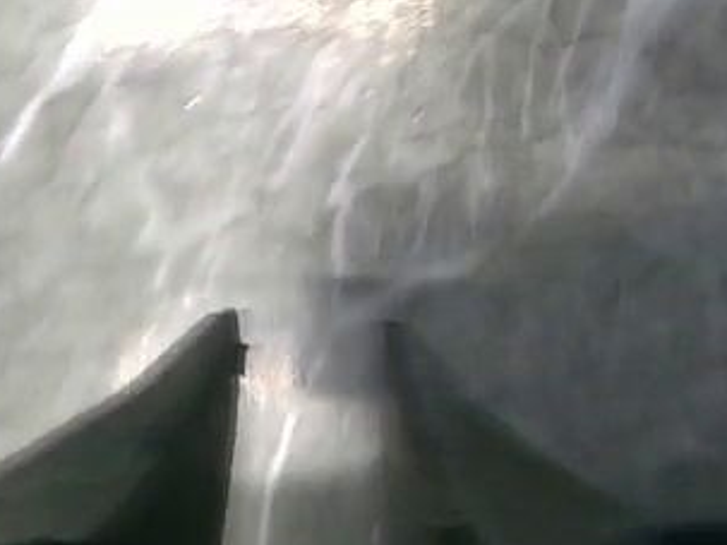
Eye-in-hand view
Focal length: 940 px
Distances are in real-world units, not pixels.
Checking: how far is the spot at (569, 174) from the spot at (104, 423)? Roughly is fine.
Answer:
Straight line: 10 cm.
In the actual world, the spot at (373, 406) is how far from the spot at (617, 27)? Roughly is fine.
Answer:
8 cm or so.
what depth is the spot at (29, 214) at
Roughly is fine.
Answer:
Estimated at 18 cm.
